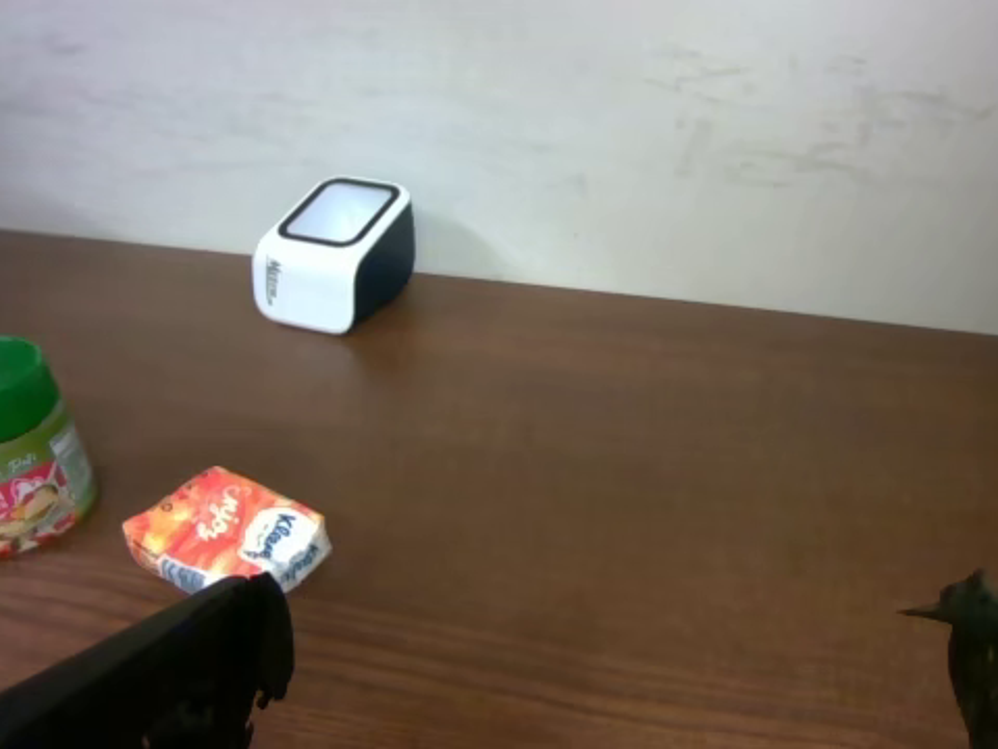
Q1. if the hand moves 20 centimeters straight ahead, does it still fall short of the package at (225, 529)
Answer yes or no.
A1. no

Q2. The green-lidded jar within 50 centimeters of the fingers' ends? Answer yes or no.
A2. yes

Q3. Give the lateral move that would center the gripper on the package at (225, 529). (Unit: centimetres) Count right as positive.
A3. -16.8

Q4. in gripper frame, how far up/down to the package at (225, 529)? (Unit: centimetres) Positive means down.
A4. 11.6

